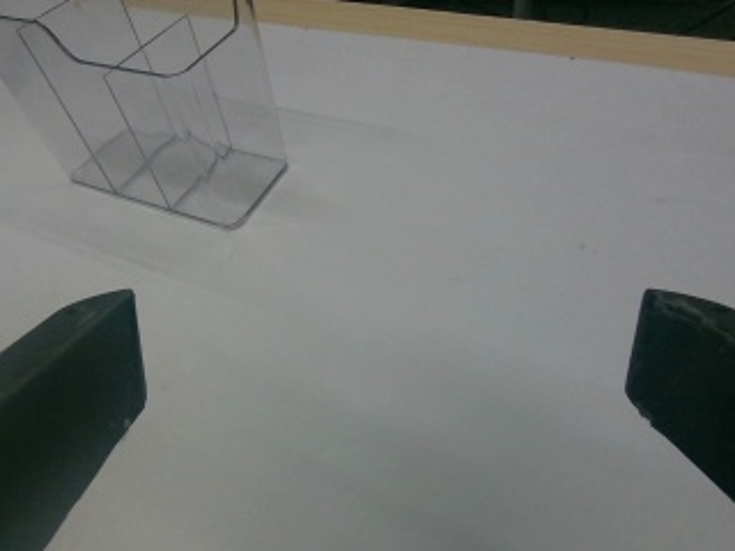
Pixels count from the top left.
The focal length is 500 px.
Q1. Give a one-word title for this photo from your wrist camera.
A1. Organizer

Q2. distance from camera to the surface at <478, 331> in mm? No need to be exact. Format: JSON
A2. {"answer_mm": 208}

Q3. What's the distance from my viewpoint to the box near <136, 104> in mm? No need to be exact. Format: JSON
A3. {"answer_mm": 208}

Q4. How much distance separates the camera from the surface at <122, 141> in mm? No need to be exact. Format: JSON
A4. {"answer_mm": 232}

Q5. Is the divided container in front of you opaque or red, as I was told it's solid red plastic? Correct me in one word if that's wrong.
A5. Transparent

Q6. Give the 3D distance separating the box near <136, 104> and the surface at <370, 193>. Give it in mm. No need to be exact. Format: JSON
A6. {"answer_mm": 120}

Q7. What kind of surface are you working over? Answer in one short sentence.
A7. It is a plain white surface with a light wooden edge at the back.

